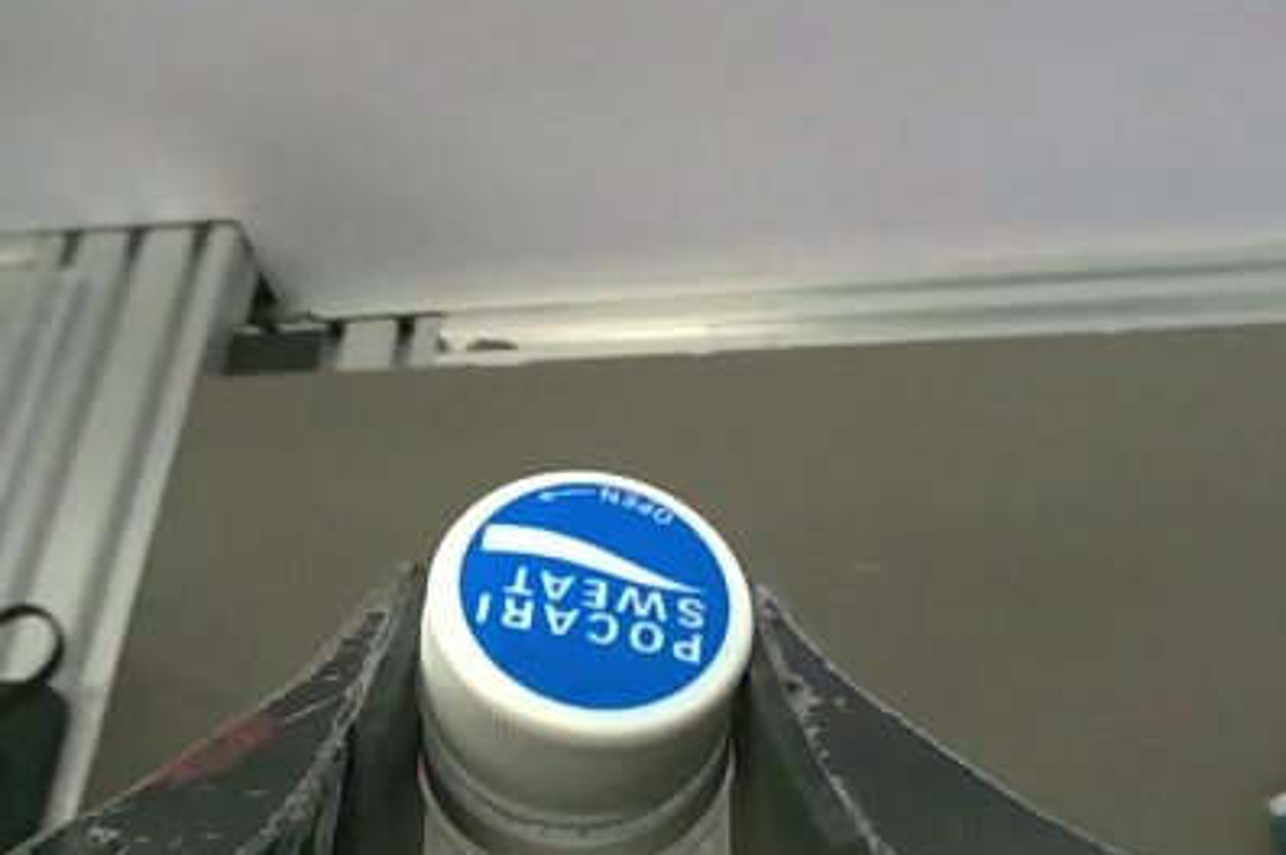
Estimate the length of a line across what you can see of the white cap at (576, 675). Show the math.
True span: about 2.8 cm
Opposite edges: (421, 656), (733, 695)
Span in the image = sqrt((733 - 421)^2 + (695 - 656)^2) = 314 px
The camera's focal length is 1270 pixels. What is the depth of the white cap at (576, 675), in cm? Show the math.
Distance from the camera = focal length * true span / span in the image = 1270 * 2.8 / 314 = 11.3 cm
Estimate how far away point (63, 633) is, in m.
0.436
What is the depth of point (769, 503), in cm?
43.1
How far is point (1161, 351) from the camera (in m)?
0.443
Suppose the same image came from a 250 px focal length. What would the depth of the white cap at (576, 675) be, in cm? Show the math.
Distance from the camera = focal length * true span / span in the image = 250 * 2.8 / 314 = 2.2 cm
